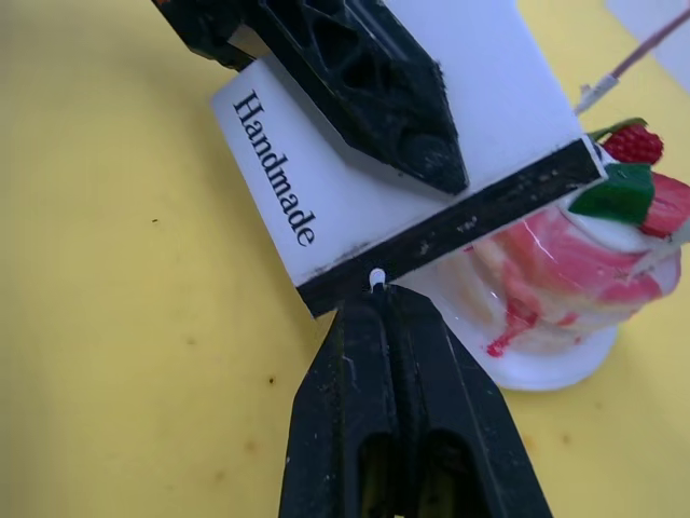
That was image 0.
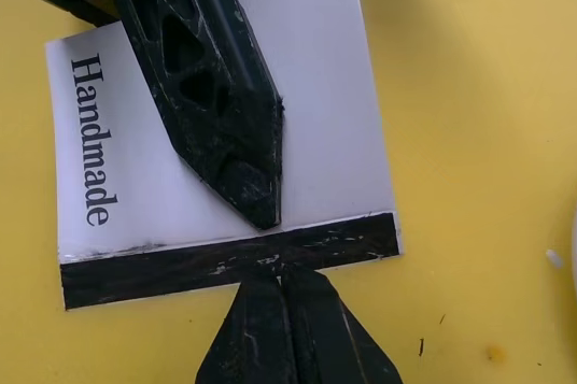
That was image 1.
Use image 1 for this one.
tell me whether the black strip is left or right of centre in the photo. left
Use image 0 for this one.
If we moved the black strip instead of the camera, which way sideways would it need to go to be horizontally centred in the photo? left
